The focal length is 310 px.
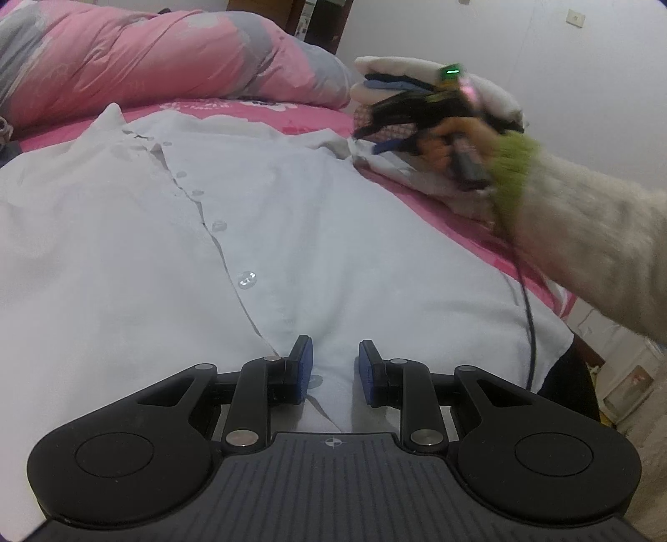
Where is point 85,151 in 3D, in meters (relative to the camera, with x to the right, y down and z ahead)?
(-0.315, -0.155, 0.275)

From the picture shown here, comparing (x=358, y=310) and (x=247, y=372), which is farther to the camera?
(x=358, y=310)

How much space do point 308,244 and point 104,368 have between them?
0.499 feet

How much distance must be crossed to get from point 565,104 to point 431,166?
111.2 cm

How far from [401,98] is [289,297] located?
0.331m

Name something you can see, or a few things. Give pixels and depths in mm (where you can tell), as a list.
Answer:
- white button-up shirt [334,234]: 236 mm
- rolled pink quilt [146,63]: 416 mm
- green-cuffed cream sleeve [584,234]

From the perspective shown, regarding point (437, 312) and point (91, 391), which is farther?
point (437, 312)

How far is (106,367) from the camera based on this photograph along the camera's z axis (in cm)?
10.9

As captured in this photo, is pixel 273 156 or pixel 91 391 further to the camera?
pixel 273 156

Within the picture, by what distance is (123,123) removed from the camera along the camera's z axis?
359 millimetres

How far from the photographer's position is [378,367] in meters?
0.110

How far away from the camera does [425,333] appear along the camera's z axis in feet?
0.581

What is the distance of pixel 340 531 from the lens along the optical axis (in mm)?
38

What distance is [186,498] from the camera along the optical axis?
41 mm

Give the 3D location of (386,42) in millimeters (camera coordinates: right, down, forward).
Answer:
(292, -1338, 1419)

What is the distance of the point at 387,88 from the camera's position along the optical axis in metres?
0.469

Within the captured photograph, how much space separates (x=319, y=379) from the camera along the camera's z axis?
13.9cm

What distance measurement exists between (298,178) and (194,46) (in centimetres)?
50.6
